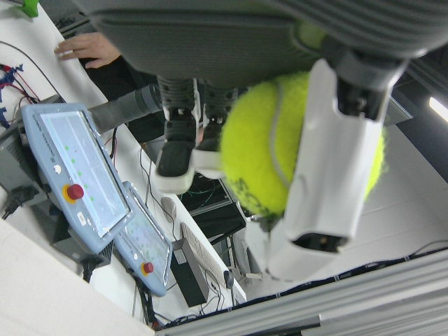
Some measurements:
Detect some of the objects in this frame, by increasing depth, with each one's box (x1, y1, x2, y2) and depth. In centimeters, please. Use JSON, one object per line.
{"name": "black box", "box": [171, 239, 209, 307], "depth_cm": 110.3}
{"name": "keyboard", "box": [181, 223, 226, 288], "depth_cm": 137.5}

